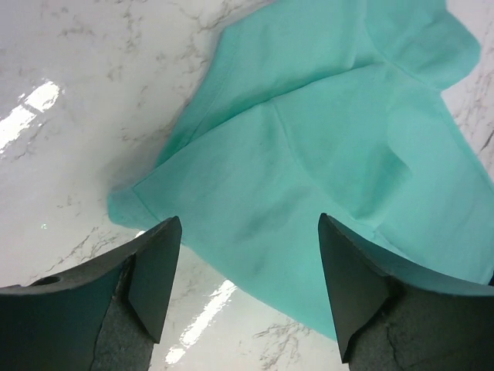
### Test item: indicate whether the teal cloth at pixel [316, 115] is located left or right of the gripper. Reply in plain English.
Right for the teal cloth.

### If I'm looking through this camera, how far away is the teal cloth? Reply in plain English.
26.5 cm, roughly.

